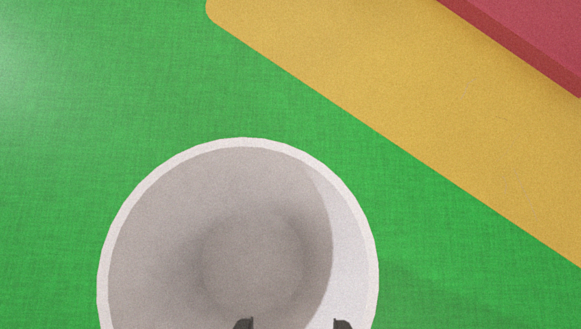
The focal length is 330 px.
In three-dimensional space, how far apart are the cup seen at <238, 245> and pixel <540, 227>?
166 millimeters
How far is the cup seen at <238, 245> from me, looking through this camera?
167 millimeters
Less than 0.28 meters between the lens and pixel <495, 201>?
yes
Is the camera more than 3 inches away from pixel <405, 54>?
yes
